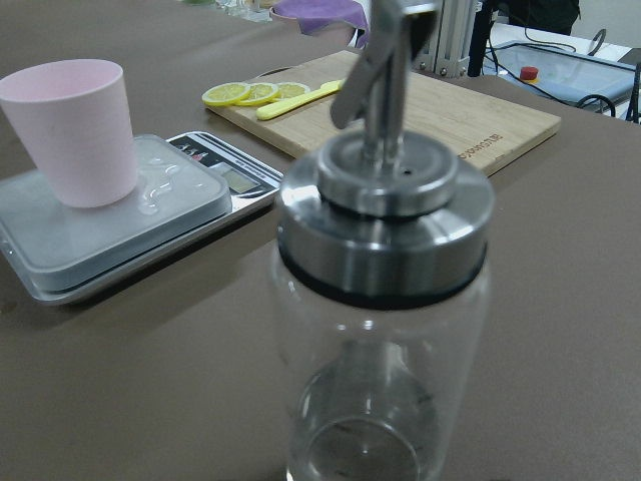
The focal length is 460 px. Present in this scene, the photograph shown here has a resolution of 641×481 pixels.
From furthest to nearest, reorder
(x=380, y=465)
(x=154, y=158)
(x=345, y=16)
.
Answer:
(x=345, y=16), (x=154, y=158), (x=380, y=465)

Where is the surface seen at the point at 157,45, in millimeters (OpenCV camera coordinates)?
(-274, -323, 773)

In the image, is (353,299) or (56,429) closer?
(353,299)

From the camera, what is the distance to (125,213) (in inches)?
12.75

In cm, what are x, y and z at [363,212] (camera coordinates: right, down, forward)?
(0.9, -0.6, 9.9)

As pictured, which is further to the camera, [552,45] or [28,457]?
[552,45]

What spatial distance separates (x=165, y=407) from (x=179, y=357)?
0.03 m

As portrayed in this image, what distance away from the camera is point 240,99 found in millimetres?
521

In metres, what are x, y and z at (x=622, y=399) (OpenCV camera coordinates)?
(0.161, 0.086, 0.246)

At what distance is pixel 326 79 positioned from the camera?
583 millimetres

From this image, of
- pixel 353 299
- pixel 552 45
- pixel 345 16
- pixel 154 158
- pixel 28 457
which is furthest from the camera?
pixel 552 45

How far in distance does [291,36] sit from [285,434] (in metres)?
0.71

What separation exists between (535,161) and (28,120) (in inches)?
16.41

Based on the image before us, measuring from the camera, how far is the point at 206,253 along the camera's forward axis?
34.8 cm

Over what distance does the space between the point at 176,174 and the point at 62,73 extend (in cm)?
10.2

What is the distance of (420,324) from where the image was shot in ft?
0.35

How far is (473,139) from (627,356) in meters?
0.25

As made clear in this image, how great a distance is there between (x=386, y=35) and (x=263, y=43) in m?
0.74

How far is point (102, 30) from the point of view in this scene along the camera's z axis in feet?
2.80

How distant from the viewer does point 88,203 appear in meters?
0.32

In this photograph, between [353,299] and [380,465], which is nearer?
[353,299]

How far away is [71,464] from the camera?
22.4cm

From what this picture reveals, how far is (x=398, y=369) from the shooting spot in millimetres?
117
